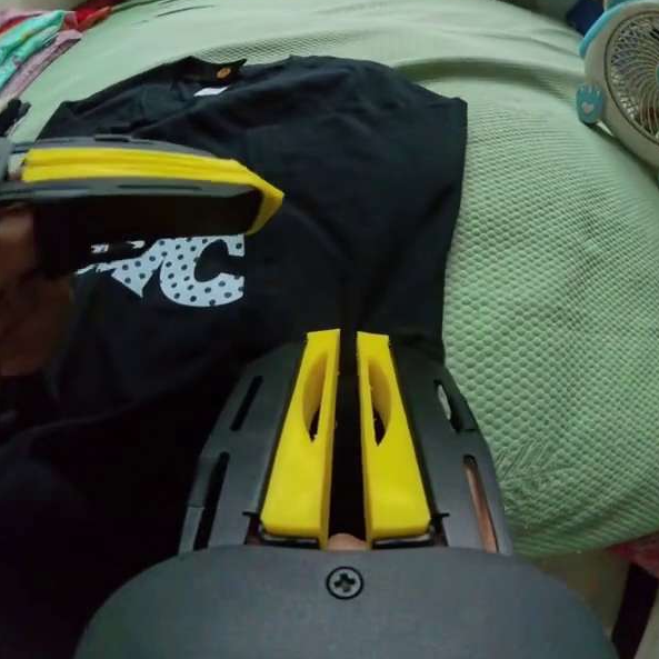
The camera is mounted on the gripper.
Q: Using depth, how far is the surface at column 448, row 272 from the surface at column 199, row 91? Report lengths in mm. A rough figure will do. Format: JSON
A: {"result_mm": 343}
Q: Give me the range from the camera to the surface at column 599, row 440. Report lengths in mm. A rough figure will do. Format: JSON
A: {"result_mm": 160}
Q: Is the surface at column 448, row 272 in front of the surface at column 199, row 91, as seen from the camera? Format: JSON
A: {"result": true}
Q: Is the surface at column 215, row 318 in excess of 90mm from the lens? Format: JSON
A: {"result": true}
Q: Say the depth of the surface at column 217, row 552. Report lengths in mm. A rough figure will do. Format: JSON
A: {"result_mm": 48}
